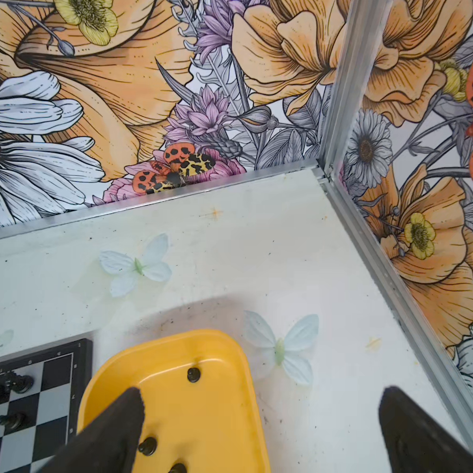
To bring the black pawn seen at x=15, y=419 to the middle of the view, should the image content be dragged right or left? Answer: right
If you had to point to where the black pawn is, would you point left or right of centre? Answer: left
